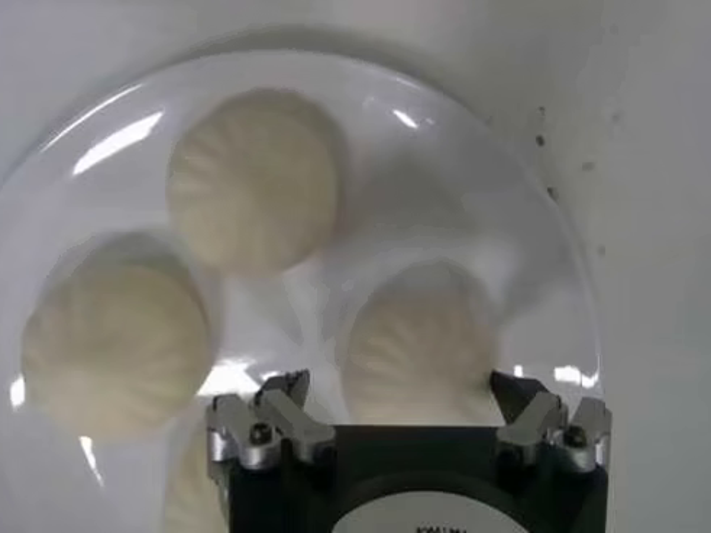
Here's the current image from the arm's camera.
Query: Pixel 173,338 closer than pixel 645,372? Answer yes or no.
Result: yes
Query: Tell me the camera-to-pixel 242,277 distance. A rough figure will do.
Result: 243 mm
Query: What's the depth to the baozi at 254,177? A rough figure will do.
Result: 219 mm
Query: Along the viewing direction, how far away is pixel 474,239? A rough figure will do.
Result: 248 mm
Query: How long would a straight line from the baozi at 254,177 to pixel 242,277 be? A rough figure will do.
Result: 53 mm
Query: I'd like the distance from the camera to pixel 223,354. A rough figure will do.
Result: 247 mm
